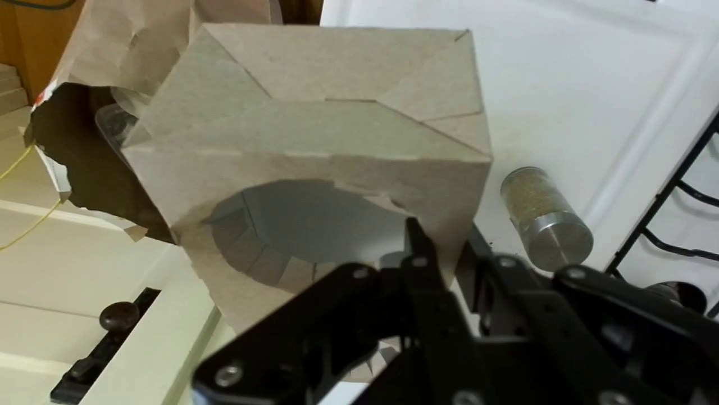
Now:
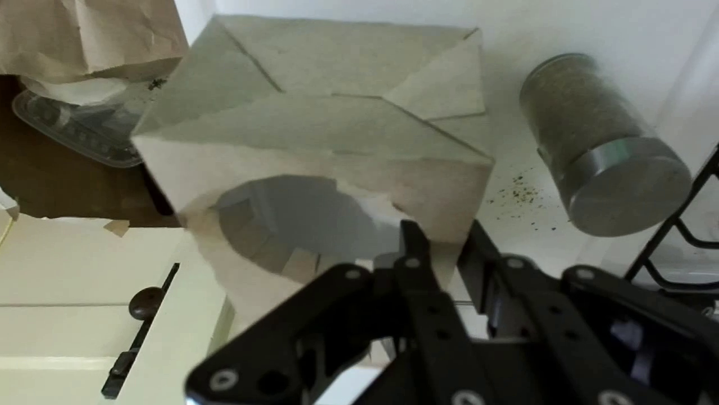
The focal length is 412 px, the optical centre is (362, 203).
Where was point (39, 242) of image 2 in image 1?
[10, 241]
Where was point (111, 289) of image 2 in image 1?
[83, 301]
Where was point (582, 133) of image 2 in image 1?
[538, 207]
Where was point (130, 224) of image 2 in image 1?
[147, 232]
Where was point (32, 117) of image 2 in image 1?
[104, 125]
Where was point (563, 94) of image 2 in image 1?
[528, 187]
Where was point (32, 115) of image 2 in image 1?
[104, 124]
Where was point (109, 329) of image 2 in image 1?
[68, 337]
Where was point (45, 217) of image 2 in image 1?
[83, 208]
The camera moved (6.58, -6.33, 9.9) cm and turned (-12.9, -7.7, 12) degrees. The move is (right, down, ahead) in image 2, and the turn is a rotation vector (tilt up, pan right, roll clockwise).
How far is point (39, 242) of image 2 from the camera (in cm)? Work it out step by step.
Same point in image 1: (10, 241)
Lens distortion: small
Without the rotation = (10, 241) rotated by (12.9, 7.7, -12) degrees = (104, 209)
Disparity in x = 104 - 39 = 65 px
Pixels from centre = 104 - 362 = -258 px
Depth = (focal length * move right - pixels from centre * move ahead) / disparity = (412 * 6.58 - (-258) * 9.9) / 65 = (2710.96 - (-2554.2)) / 65 = 5265.16 / 65 = 81.0 cm
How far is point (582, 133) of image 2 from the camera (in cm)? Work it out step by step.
Same point in image 1: (538, 207)
Lens distortion: small
Without the rotation = (538, 207) rotated by (12.9, 7.7, -12) degrees = (602, 63)
Disparity in y = 63 - 133 = -70 px
Pixels from centre = 63 - 203 = -140 px
Depth = (focal length * move down - pixels from centre * move ahead) / disparity = (412 * (-6.33) - (-140) * 9.9) / (-70) = (-2607.96 - (-1386)) / (-70) = -1221.96 / (-70) = 17.5 cm
